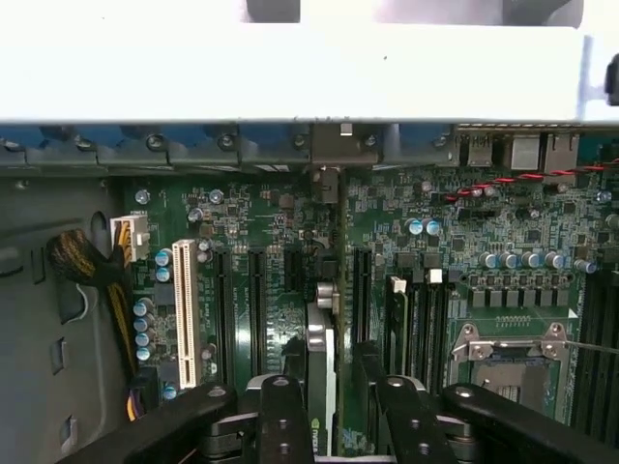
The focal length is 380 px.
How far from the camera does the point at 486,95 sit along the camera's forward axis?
0.069m

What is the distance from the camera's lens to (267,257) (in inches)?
8.83

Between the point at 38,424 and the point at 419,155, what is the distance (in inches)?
7.11

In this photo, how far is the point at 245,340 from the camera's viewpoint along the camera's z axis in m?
0.231

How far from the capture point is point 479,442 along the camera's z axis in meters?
0.092

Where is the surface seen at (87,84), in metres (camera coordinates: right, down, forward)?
(-0.039, -0.027, 0.066)

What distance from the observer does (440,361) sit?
0.768 feet

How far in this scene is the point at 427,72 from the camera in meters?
0.068

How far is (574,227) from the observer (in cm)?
22.8

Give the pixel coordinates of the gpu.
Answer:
[321, 372]

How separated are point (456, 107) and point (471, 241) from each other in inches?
6.87

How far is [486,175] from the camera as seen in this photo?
0.727 feet

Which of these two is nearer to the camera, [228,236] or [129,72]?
[129,72]

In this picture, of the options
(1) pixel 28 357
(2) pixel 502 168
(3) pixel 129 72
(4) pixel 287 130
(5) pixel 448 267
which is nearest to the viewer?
(3) pixel 129 72

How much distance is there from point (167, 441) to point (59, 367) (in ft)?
0.396

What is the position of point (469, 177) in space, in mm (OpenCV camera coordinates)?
(94, -35, 222)

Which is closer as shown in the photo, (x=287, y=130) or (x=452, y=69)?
(x=452, y=69)

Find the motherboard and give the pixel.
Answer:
(280,222)

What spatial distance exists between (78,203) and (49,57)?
0.137 metres
